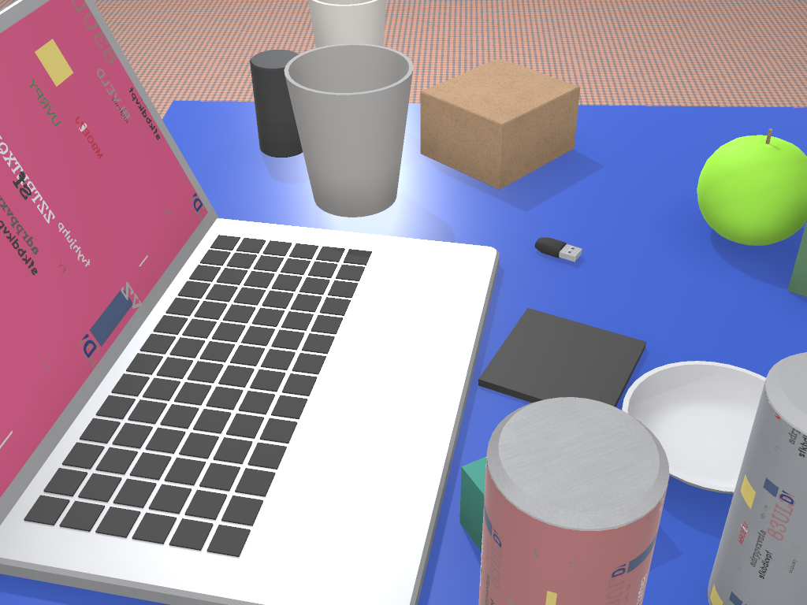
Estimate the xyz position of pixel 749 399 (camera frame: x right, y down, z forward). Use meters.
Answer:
(0.193, 0.054, 0.534)

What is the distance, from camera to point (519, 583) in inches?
13.93

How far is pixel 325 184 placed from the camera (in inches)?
27.60

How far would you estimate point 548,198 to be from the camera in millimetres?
732

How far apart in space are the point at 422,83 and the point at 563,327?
96.67 inches

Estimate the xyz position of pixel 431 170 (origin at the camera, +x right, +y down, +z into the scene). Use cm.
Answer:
(2.3, -10.6, 77.1)

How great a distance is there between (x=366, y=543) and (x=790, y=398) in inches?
8.09

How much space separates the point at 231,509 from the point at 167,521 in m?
0.031

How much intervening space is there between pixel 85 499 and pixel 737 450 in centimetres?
33.9

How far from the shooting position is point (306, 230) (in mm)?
678

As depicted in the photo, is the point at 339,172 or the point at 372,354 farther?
the point at 339,172

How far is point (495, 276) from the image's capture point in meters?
0.640

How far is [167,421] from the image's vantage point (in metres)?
0.522

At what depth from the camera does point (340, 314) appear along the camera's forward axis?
59.7 cm

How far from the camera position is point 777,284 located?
0.638 m

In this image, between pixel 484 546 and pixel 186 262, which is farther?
pixel 186 262

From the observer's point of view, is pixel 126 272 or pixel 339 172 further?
pixel 339 172
